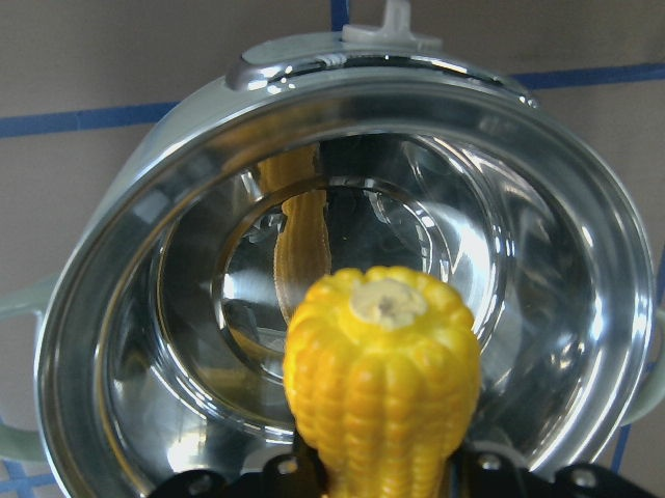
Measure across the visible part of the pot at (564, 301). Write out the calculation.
Actual size ≈ 20.0 cm
Opposite edges: (70, 257), (643, 230)
Size in pixels = √((643 − 70)² + (257 − 230)²) = 574 px
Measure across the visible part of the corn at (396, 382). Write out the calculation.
Actual size ≈ 4.5 cm
Opposite edges: (284, 382), (479, 382)
Size in pixels = 479 − 284 = 195 px
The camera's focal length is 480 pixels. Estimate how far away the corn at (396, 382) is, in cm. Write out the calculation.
Distance = focal length × actual size / size in pixels = 480 × 4.5 / 195 = 11.1 cm
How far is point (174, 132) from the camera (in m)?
0.156
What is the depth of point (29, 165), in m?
0.258
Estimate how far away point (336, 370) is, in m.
0.104
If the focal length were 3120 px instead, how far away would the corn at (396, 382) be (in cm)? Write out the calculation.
Distance = focal length × actual size / size in pixels = 3120 × 4.5 / 195 = 72.0 cm
